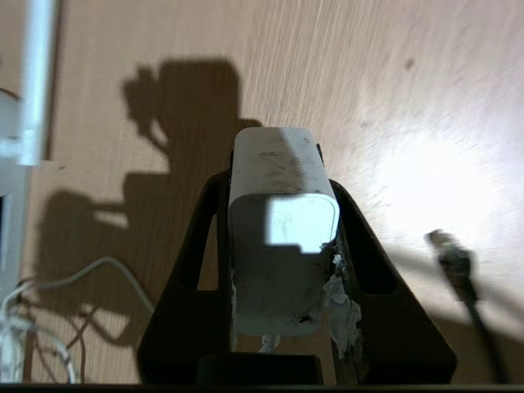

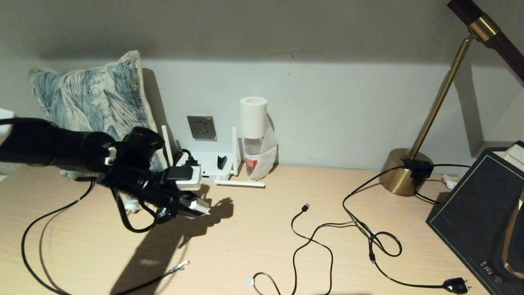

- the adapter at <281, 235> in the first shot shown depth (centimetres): 9.7
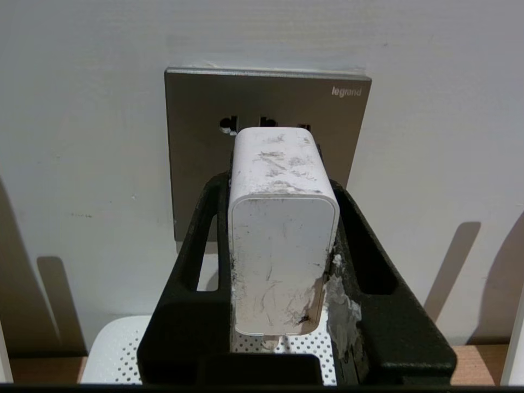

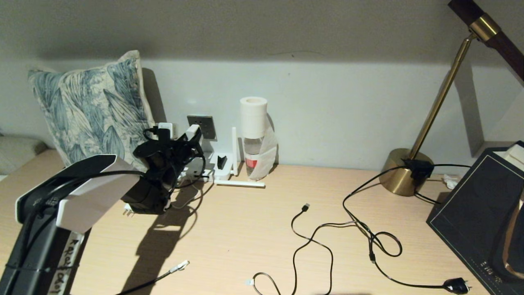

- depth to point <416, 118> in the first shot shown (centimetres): 19.9
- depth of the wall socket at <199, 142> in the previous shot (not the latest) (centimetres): 15.9
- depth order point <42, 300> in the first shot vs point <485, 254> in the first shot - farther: point <42, 300> in the first shot
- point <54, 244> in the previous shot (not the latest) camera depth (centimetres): 19.1
